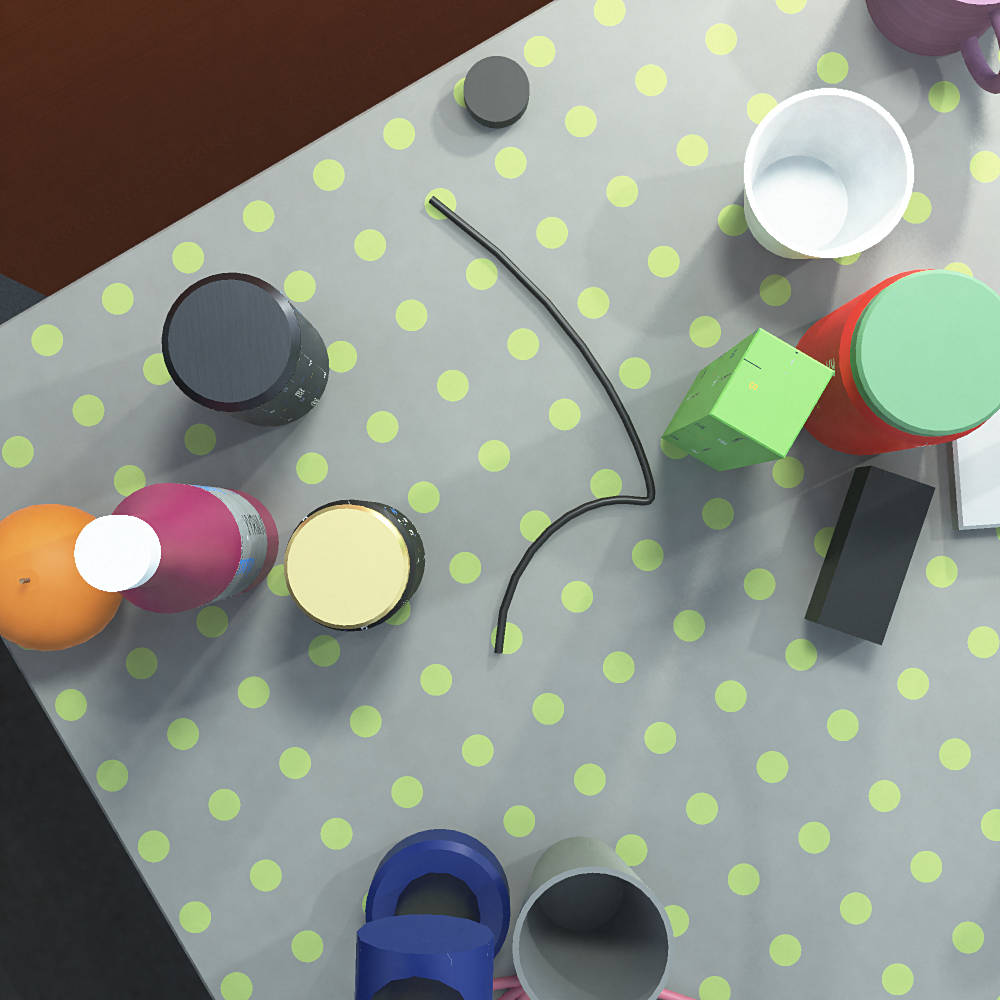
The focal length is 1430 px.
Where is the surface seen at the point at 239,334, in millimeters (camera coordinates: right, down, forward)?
(-123, -78, 674)

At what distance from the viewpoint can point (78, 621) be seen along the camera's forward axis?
2.412 ft

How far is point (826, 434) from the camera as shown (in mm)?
760

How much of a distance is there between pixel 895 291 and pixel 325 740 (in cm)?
38.6

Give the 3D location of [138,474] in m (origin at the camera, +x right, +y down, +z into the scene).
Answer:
(-0.201, -0.014, 0.795)

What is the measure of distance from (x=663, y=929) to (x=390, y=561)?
0.219 metres

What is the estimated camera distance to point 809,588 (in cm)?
79.5

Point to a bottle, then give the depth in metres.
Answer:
(179, 547), 0.612 metres

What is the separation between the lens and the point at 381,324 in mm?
796

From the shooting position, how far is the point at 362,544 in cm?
68.0

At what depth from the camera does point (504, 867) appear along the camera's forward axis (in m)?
0.793

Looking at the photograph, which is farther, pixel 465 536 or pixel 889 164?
pixel 465 536

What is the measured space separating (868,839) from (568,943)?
6.94 inches

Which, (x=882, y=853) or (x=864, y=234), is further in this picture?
(x=882, y=853)

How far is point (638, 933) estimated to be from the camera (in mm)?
738

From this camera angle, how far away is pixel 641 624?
794mm

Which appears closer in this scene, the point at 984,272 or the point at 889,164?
the point at 889,164

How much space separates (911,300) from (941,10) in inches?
7.27
